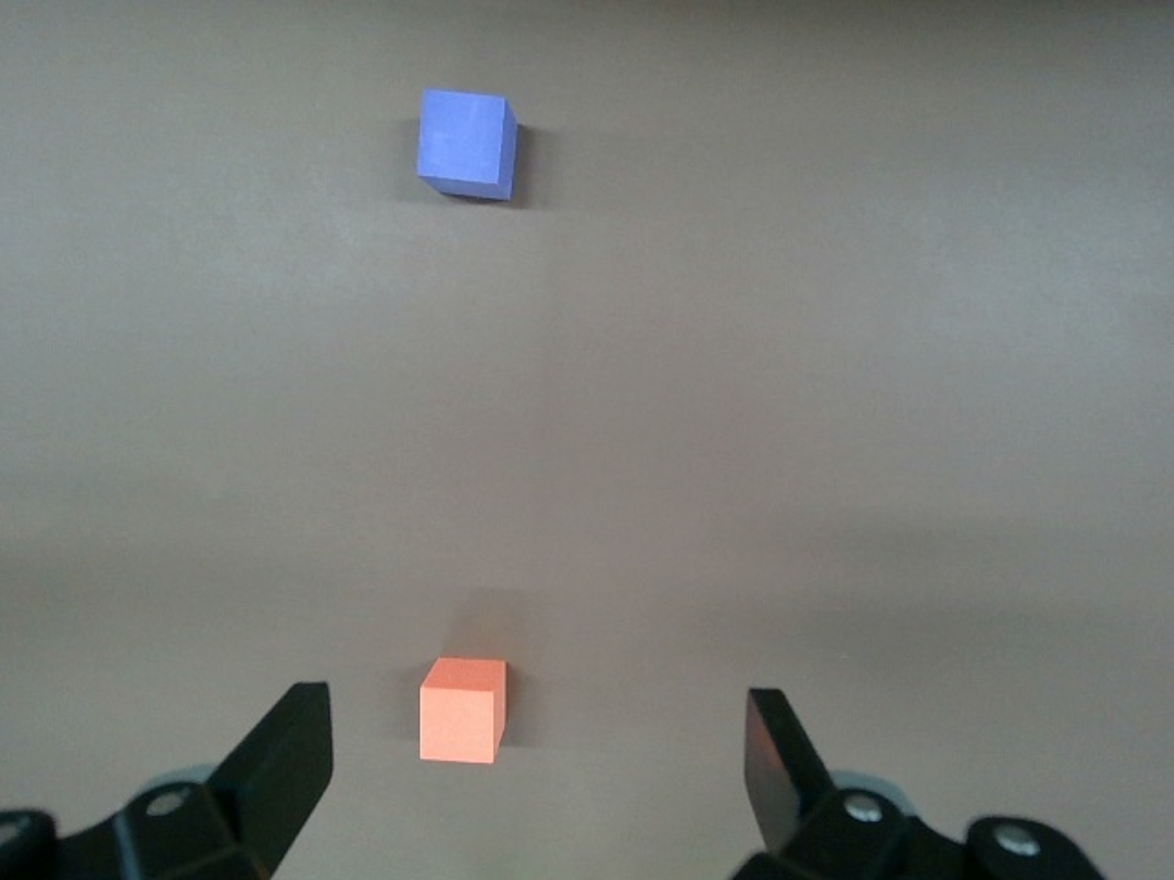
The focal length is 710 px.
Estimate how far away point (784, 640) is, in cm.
61.3
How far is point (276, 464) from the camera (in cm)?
60.5
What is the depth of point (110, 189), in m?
0.58
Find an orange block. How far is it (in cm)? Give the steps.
Pixel: (463, 692)
Endpoints: (463, 659), (463, 761)
Size in the image = 761 - 659 = 102 px
Physical size ≈ 8.2 cm
Depth = focal length × physical size / size in the image = 710 × 8.2 / 102 = 57.1 cm
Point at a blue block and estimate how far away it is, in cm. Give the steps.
Pixel: (466, 129)
Endpoints: (463, 194), (471, 94)
Size in the image = √((471 - 463)² + (194 - 94)²) = 100 px
Physical size ≈ 7.0 cm
Depth = focal length × physical size / size in the image = 710 × 7.0 / 100 = 49.7 cm
